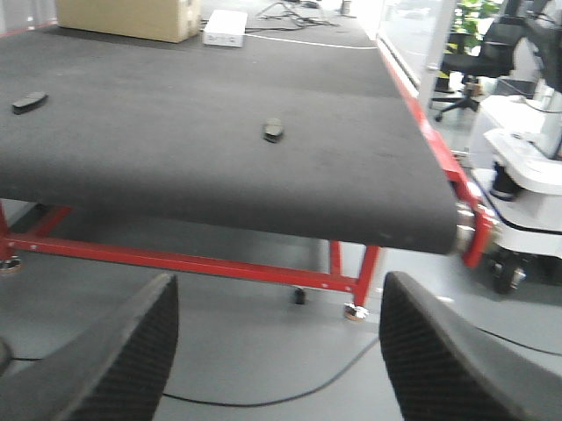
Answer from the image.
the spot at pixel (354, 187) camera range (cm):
71.6
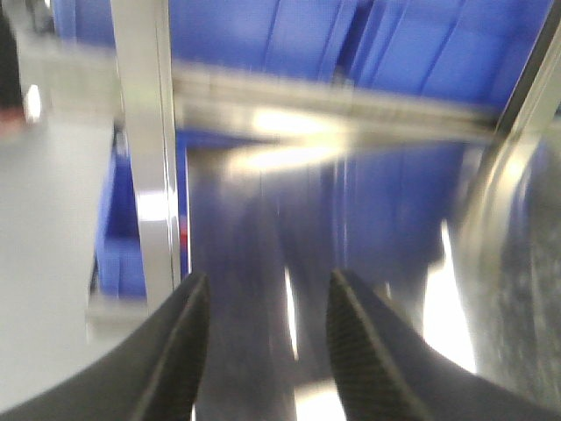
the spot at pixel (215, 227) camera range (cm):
48.5
